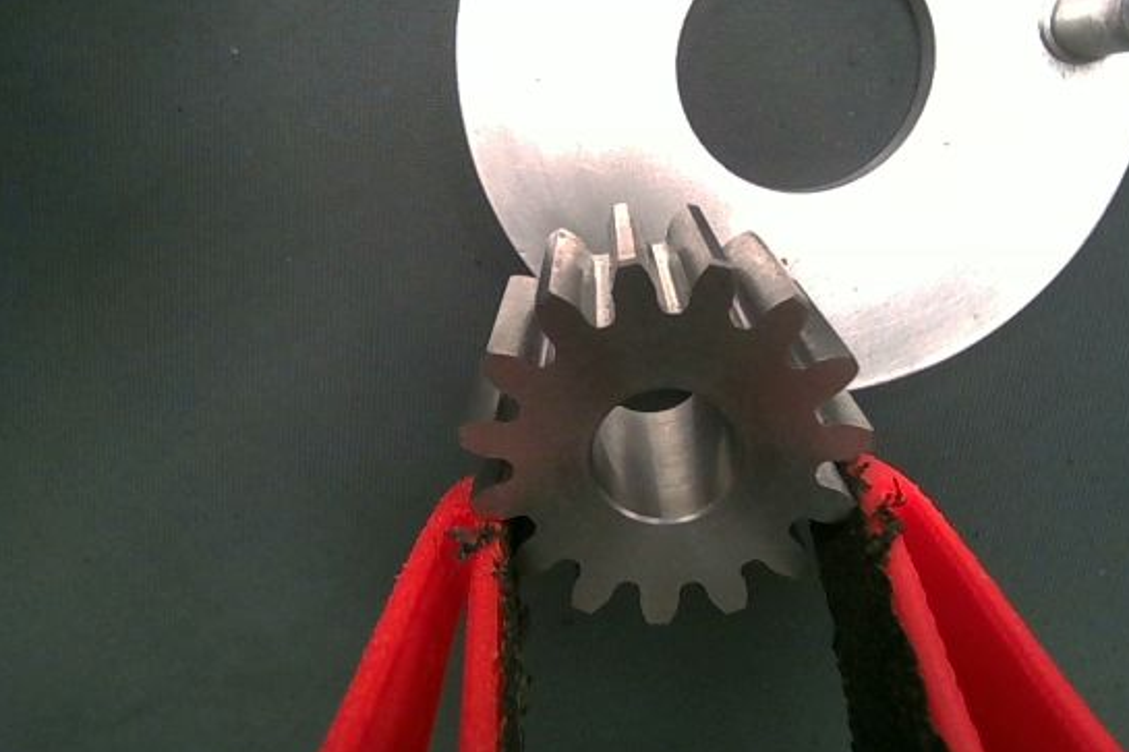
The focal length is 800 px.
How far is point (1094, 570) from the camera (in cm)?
18.0
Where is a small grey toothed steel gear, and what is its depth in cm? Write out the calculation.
Pixel: (655, 494)
Edge pixels: (528, 518), (809, 300)
Span in the image = √((809 - 528)² + (518 - 300)²) = 356 px
Real span ≈ 3.6 cm
Distance = focal length × real span / span in the image = 800 × 3.6 / 356 = 8.1 cm
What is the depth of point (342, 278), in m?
0.169
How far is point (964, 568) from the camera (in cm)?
7.2
